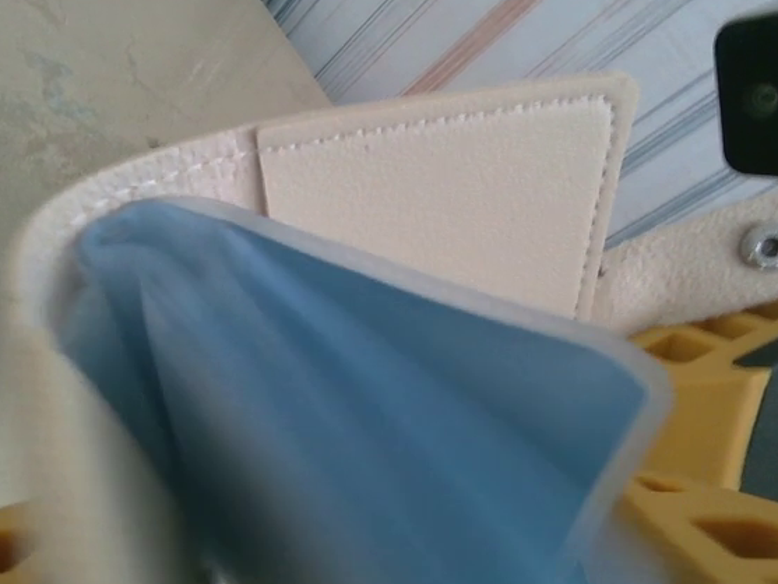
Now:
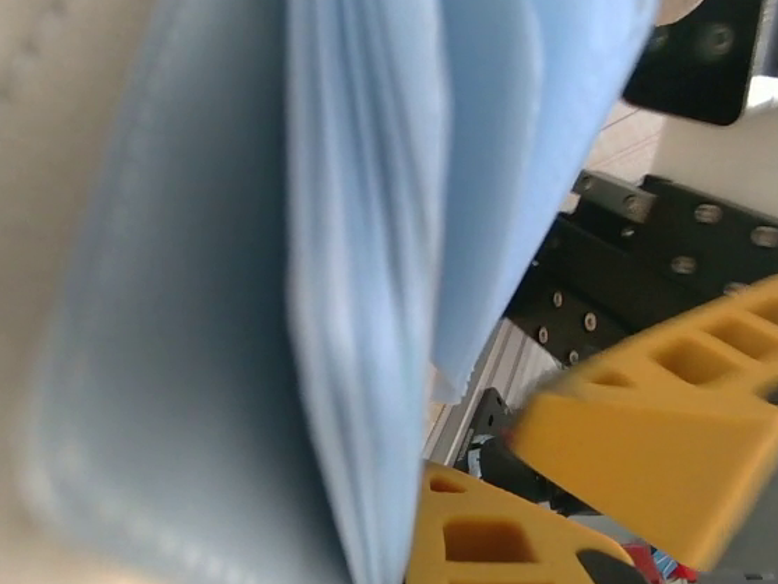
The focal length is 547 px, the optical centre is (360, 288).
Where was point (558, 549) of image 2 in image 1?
on the gripper
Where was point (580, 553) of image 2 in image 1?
on the gripper
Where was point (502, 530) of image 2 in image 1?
on the gripper
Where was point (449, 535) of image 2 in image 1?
on the gripper
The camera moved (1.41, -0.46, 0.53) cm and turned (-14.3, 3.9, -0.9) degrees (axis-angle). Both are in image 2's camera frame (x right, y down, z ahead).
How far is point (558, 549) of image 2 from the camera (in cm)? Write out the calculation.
Match in image 1: it moves with the camera, so can't triangulate
Depth by eye ≈ 6.2 cm
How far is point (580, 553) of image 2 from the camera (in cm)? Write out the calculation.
Match in image 1: it moves with the camera, so can't triangulate
Depth by eye ≈ 6.2 cm
